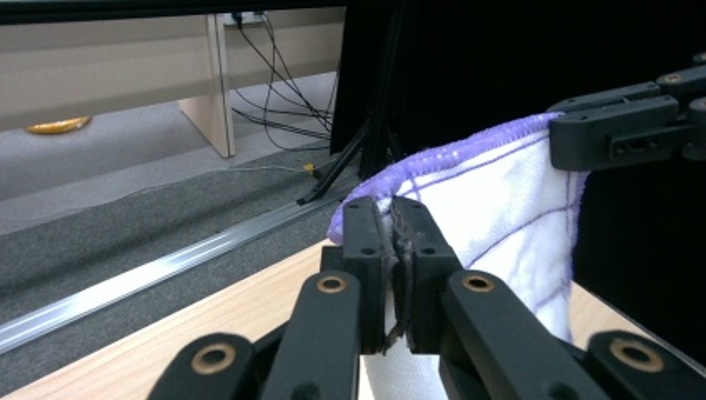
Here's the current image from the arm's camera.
> hey which is further back, the surface at 107,122 or the surface at 92,55
Return JSON.
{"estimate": "surface at 107,122"}
> What's the length of the vector from the surface at 192,115 to the surface at 522,105? (in cm) Return JSON.
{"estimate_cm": 154}
> How much more distant than the surface at 495,70 is the surface at 192,115? (in cm) Return JSON.
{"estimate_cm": 79}
> closer to camera: the surface at 522,105 or the surface at 345,112? Return JSON.
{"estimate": "surface at 522,105"}
> What's the range from the camera to the surface at 92,187? (in cm) Return JSON.
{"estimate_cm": 141}
> How far are the surface at 495,70 and the surface at 107,122 from each other? (in cm) Return JSON.
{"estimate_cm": 177}
> I'd like to know the distance between the surface at 92,187 and the surface at 92,55. (in cm) Return JSON.
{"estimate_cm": 55}
